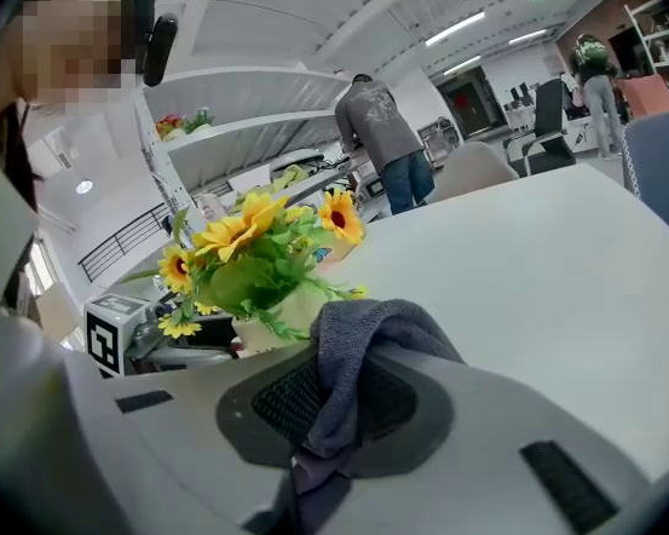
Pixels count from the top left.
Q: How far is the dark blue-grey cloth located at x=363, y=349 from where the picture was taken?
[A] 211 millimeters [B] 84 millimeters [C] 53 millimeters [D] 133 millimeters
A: [B] 84 millimeters
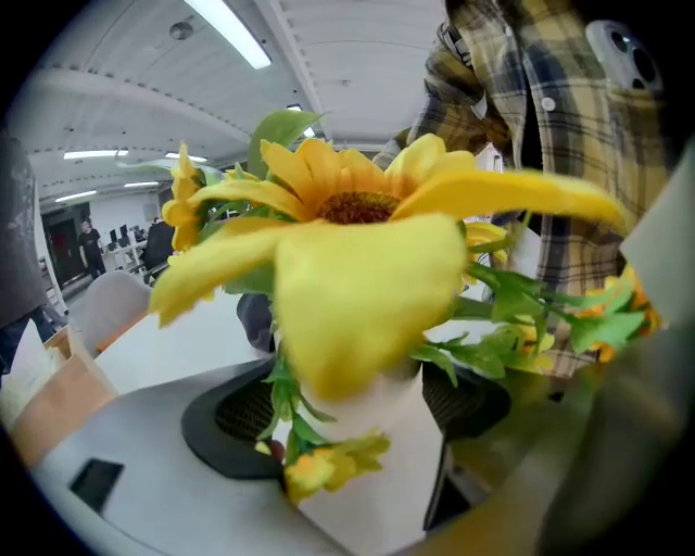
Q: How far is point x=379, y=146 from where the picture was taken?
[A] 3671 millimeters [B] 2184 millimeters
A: [A] 3671 millimeters
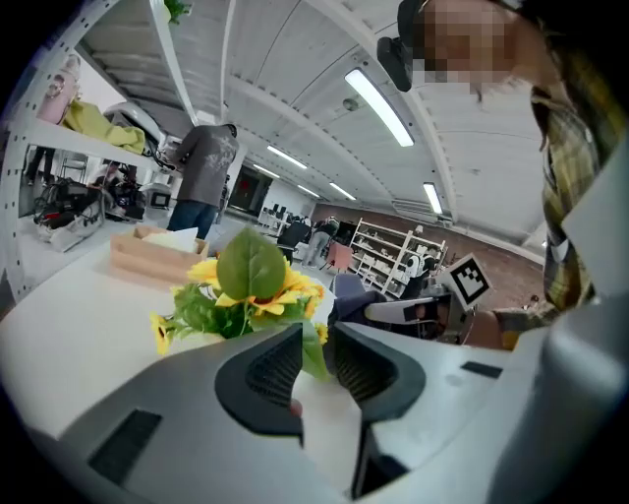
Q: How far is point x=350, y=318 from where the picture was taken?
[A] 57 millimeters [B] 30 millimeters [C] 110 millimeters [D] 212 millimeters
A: [D] 212 millimeters
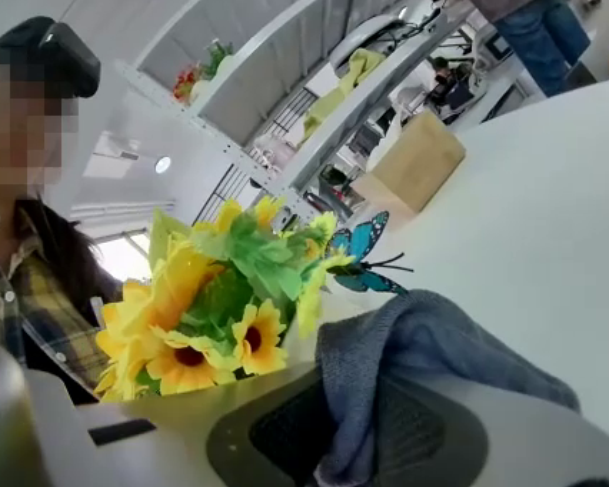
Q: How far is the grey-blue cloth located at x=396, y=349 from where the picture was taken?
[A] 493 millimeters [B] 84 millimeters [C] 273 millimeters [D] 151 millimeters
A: [B] 84 millimeters
